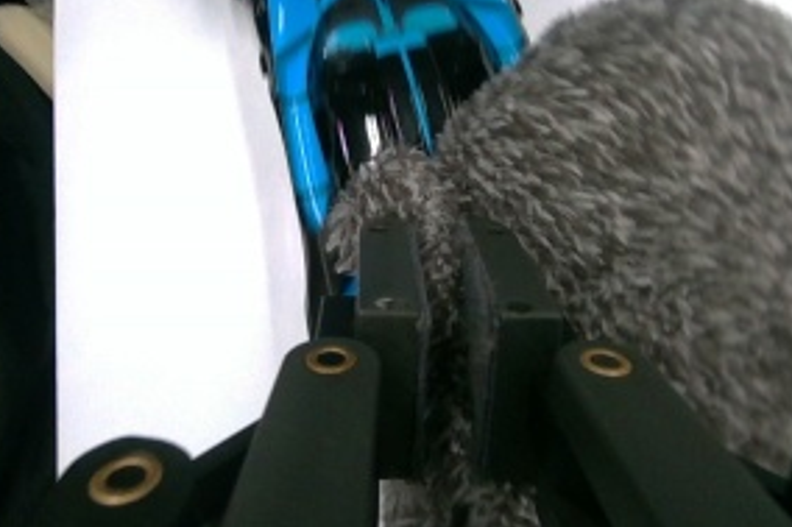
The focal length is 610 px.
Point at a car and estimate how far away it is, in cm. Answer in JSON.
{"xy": [386, 4], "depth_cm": 15.3}
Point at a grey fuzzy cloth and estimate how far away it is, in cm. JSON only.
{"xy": [712, 165], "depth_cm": 9.7}
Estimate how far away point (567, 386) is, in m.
0.07
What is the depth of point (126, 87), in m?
0.18
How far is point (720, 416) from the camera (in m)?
0.09
